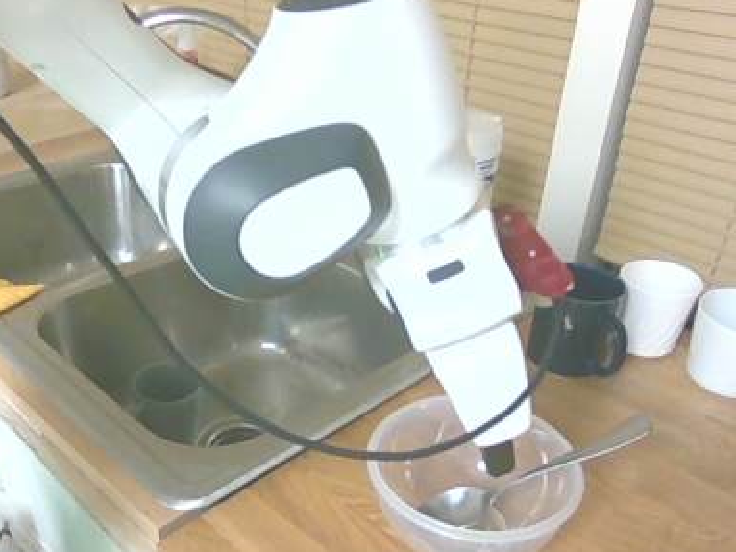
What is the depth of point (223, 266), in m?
0.37
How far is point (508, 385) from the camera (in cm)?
42.5
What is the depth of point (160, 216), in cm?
41.7
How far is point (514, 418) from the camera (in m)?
0.44
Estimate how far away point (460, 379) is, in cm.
42.3
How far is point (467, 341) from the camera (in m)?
0.42
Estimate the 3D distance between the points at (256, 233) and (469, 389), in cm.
15.4
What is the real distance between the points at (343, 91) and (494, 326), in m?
0.15
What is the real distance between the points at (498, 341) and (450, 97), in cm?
13.2
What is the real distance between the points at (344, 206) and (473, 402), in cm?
13.9
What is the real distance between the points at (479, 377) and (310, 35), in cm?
19.9
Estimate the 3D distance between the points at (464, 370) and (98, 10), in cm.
27.5
